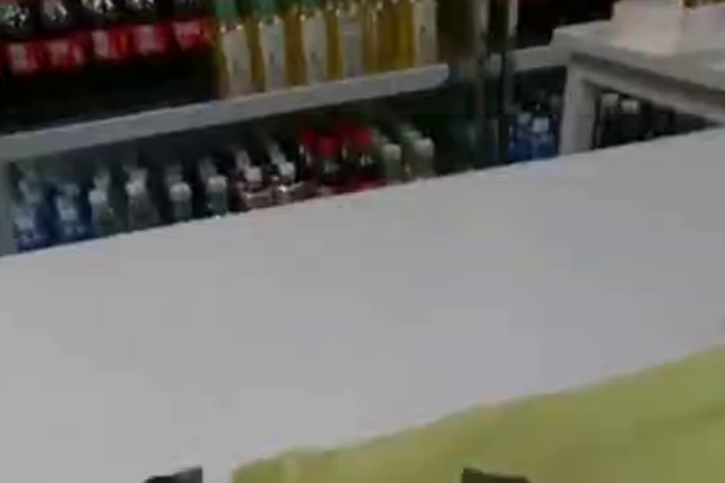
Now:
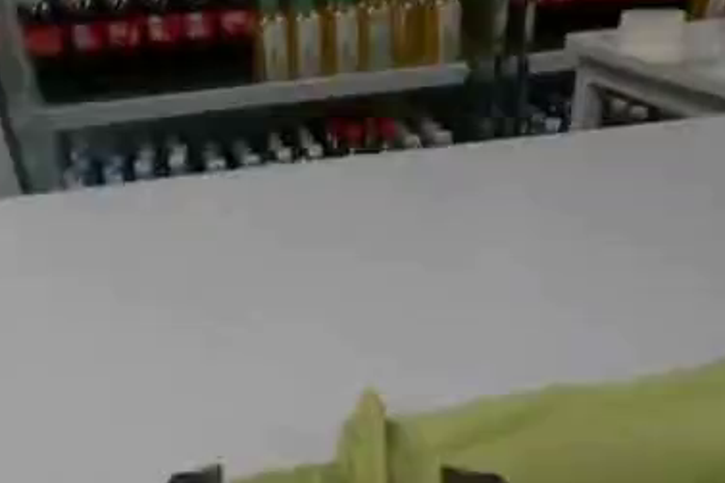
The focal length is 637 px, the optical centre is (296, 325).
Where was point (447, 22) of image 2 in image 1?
[422, 20]
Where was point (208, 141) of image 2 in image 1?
[170, 163]
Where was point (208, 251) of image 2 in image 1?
[154, 350]
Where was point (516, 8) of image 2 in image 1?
[497, 2]
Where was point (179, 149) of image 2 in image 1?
[138, 173]
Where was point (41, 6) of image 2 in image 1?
out of view
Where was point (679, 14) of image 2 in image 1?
[677, 2]
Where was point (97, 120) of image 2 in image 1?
[45, 148]
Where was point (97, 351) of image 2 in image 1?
out of view
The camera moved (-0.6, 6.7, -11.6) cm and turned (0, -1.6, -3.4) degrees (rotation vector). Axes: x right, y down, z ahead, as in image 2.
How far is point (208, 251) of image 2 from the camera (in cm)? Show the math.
Match in image 1: (154, 350)
Lens distortion: small
Corrected for the turn = (154, 350) rotated by (0, 1.6, 3.4) degrees = (171, 342)
Shift in y = 342 − 251 = 91 px
Pixels from centre = 342 − 325 = 17 px
Depth = (focal length × move down − pixels from centre × move ahead) / shift = (637 × 6.7 − 17 × (-11.6)) / 91 = (4267.9 − (-197.2)) / 91 = 4465.1 / 91 = 49.1 cm
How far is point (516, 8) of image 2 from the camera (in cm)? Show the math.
Match in image 1: (497, 2)
Lens distortion: small
Corrected for the turn = (497, 2) rotated by (0, 1.6, 3.4) degrees = (536, 12)
Shift in x = 536 − 516 = 20 px
Pixels from centre = 536 − 296 = 240 px
Depth = (focal length × move right − pixels from centre × move ahead) / shift = (637 × (-0.6) − 240 × (-11.6)) / 20 = (-382.2 − (-2784)) / 20 = 2401.8 / 20 = 120.1 cm
